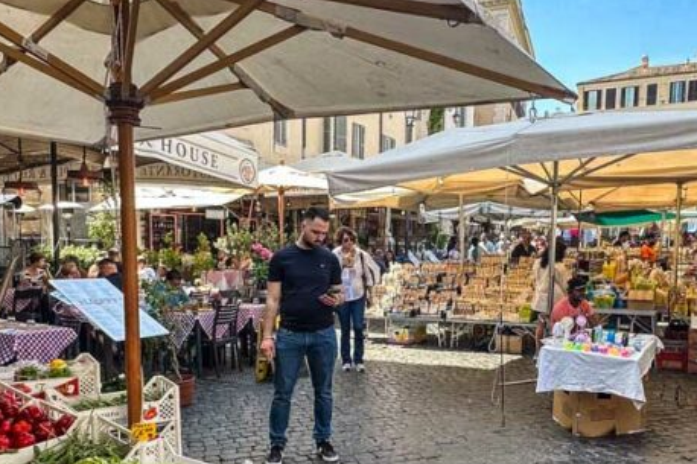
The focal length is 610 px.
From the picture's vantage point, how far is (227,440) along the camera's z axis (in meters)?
6.03

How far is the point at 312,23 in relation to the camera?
3209mm

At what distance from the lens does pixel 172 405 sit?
3.99 m

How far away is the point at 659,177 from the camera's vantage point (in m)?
9.39

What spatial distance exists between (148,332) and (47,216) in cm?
1566

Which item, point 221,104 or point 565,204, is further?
point 565,204

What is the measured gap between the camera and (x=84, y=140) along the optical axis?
19.7 feet

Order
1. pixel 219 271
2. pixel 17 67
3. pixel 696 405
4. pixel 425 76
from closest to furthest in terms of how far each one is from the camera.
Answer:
1. pixel 425 76
2. pixel 17 67
3. pixel 696 405
4. pixel 219 271

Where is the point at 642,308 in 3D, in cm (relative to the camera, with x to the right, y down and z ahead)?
(473, 129, 966)

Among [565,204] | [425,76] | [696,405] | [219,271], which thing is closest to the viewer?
[425,76]

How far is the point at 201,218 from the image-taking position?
2296cm

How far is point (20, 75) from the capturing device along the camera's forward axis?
5052 millimetres

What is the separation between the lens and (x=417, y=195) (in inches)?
501

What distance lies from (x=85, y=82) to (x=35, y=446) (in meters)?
2.09

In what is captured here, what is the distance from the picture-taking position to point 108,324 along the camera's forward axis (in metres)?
4.05

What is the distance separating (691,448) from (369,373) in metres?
4.70

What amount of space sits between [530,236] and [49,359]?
74.5 feet

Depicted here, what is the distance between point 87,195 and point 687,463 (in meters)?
18.2

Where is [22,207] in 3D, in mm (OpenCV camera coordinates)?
(-8643, -462, 16726)

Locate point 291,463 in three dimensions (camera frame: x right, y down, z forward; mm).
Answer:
(-534, 2173, 5389)

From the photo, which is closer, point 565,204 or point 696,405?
point 696,405

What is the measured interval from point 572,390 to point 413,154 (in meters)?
3.01
